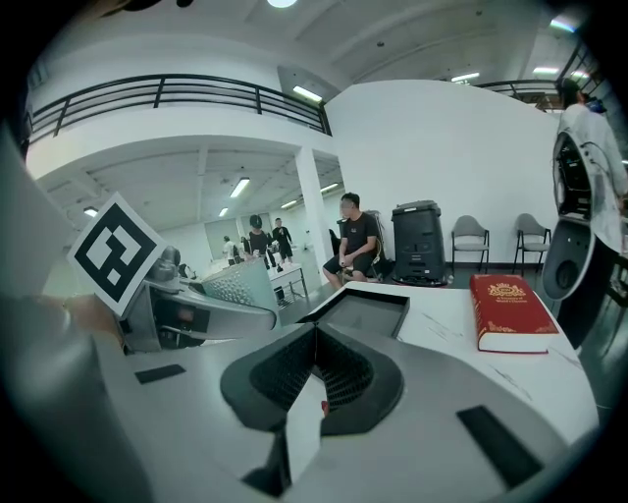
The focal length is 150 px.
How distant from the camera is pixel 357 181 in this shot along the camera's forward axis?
2.66 m

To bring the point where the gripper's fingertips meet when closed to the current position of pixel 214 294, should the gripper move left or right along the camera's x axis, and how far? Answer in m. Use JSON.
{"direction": "left", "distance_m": 0.093}

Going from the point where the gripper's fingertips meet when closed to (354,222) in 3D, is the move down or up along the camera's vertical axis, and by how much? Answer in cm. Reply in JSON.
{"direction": "up", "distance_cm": 38.1}

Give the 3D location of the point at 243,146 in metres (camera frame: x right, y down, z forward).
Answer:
(-1.176, -1.708, 2.017)

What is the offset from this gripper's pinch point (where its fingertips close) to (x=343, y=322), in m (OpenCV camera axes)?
(0.087, 0.148, 0.278)

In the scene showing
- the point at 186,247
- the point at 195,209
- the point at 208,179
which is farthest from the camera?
the point at 186,247

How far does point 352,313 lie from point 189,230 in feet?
20.89

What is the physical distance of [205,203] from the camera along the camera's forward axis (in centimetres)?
379.0

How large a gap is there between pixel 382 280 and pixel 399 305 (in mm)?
1841

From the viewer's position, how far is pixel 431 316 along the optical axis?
30.8cm

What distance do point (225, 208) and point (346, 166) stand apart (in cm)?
404.6

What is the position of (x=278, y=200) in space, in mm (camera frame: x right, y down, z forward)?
(-1325, -1773, 5075)

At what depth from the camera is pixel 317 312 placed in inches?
16.43

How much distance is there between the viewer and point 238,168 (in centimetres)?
265.1

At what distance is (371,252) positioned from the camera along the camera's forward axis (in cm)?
157.4

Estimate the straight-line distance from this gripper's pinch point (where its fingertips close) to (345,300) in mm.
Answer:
420

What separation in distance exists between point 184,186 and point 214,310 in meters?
3.89

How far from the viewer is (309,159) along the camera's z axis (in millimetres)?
2250

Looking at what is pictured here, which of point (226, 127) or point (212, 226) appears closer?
point (226, 127)

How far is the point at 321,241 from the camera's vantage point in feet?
8.03

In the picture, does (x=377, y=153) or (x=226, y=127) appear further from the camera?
(x=377, y=153)

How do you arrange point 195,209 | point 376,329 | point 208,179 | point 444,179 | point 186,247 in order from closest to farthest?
1. point 376,329
2. point 444,179
3. point 208,179
4. point 195,209
5. point 186,247

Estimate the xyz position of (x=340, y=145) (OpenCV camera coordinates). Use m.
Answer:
(0.514, -2.170, 2.687)

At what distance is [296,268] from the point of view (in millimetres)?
2108

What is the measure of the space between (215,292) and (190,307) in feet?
0.12

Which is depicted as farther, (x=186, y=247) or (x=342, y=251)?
(x=186, y=247)

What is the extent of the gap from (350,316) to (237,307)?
1.186ft
